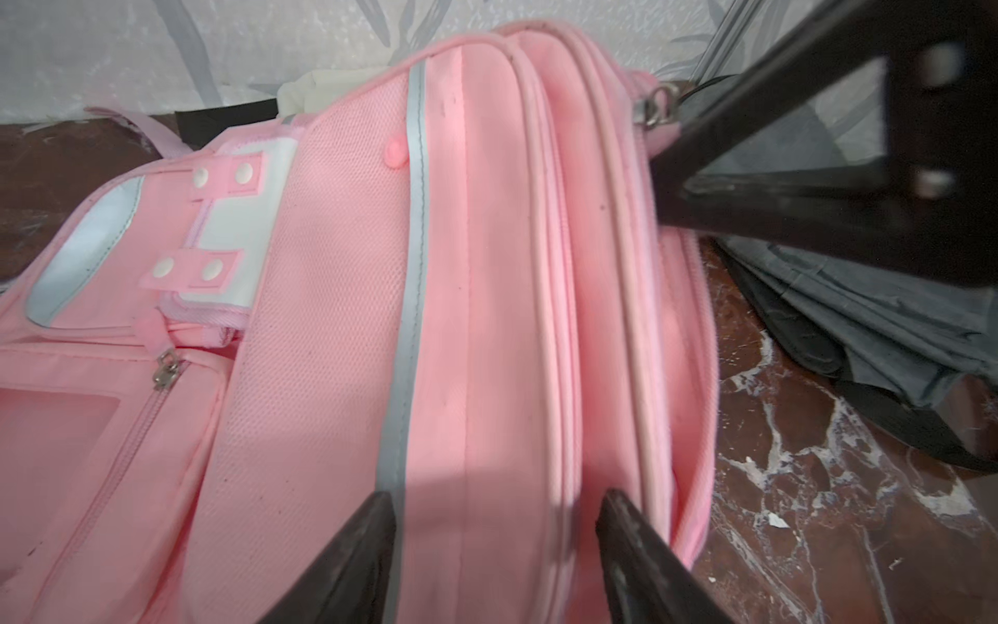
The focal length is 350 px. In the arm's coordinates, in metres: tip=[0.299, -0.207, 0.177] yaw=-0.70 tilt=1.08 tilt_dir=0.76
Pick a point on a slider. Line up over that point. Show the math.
Slider: pixel (656, 108)
Spot straight below the gripper: (497, 508)
Gap right in the picture ≈ 0.035 m
Gap up in the picture ≈ 0.091 m
Picture right, in the arm's axes = (cos(yaw), sin(yaw)) = (cos(-0.70), sin(-0.70)) = (0.765, -0.644)
Picture up, in the arm's axes = (-sin(yaw), cos(yaw)) = (0.644, 0.765)
Move = gap right × picture right + gap up × picture up = 0.035 × (0.765, -0.644) + 0.091 × (0.644, 0.765) = (0.085, 0.047) m
Target = tip + move = (0.299, -0.207) + (0.085, 0.047) = (0.384, -0.160) m
Distance to move = √(0.085² + 0.047²) = 0.097 m
Lined up before moving (within 0.02 m)? 0.097 ≥ 0.02, so no
